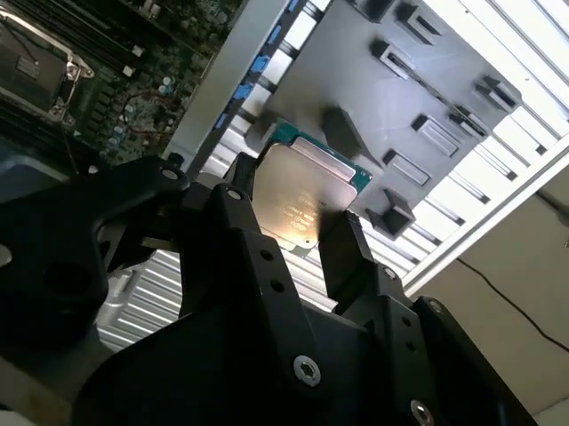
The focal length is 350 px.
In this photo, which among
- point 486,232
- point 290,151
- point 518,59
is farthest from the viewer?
point 486,232

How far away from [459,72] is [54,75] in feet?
1.285

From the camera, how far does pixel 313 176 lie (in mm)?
138

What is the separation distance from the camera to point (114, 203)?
3.29 inches

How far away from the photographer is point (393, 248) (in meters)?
0.473

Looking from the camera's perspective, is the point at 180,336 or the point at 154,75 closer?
the point at 180,336

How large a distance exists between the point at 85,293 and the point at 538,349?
242.6 centimetres

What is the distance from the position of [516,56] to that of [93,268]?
0.426 m

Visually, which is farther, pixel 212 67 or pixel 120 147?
pixel 120 147

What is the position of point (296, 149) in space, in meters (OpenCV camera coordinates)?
(0.005, -0.024, 0.132)

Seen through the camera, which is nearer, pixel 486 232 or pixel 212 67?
pixel 212 67

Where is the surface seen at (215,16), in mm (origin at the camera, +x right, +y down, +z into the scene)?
(-60, -171, 305)

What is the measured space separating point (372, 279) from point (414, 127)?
0.997 ft

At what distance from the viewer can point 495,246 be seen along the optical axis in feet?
4.942

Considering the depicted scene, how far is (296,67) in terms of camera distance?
0.347 metres

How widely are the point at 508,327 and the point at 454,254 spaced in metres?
1.686

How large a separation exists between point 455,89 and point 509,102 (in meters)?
0.052

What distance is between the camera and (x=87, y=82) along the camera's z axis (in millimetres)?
332

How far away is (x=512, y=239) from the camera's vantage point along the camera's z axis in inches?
58.50

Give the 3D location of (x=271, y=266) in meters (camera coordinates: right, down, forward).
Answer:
(-0.003, 0.013, 0.083)

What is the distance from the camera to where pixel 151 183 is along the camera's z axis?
98 mm

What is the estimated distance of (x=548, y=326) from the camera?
1789mm

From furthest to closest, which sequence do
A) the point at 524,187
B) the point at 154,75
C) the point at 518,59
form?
the point at 524,187 > the point at 518,59 > the point at 154,75
